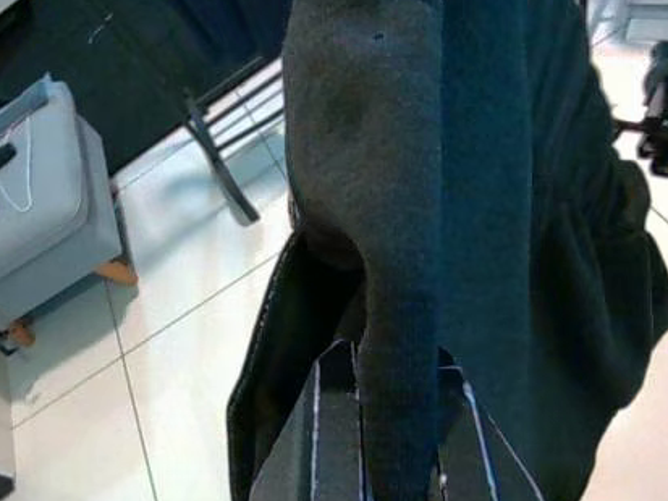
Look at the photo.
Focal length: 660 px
> Please identify which of the spot at pixel <356, 197> and the spot at pixel <524, 167> is nearest the camera.
The spot at pixel <356, 197>
> I need to know if the spot at pixel <257, 210> is closer than 59 cm to the camera. Reply YES or NO.
NO
> Relative to the spot at pixel <384, 374>, how far back does the spot at pixel <343, 152> sit?
2.4 cm
> Say the depth of the spot at pixel <351, 396>.
8.0 cm
> depth from camera for the spot at pixel <379, 144>
9.4 cm
> Distance from the spot at pixel <379, 144> to the spot at pixel <524, 167>?
4.6 cm
